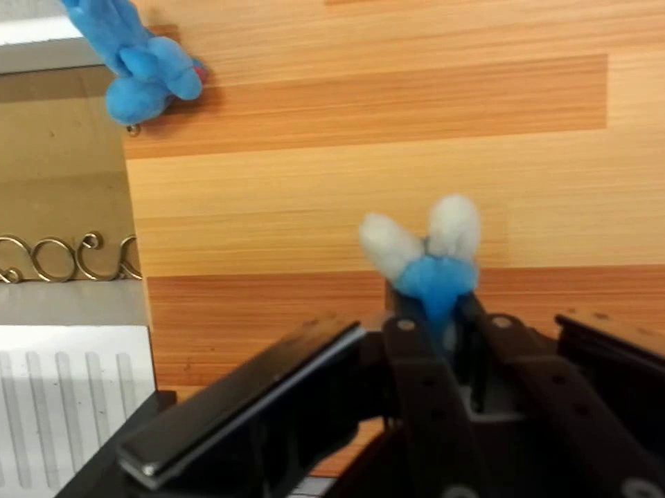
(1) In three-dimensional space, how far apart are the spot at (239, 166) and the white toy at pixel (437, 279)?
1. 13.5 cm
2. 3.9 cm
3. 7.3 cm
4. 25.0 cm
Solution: 1
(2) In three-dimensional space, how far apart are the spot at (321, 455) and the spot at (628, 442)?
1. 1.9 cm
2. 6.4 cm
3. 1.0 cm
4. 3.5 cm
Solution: 2
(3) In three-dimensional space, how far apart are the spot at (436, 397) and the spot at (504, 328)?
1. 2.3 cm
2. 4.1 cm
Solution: 2
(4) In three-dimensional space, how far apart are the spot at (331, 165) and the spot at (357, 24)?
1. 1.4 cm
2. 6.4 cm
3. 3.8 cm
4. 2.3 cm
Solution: 2
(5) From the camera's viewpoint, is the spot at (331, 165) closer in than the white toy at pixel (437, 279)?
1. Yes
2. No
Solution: 2
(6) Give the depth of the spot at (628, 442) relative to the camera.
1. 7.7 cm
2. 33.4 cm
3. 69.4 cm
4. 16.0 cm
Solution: 1
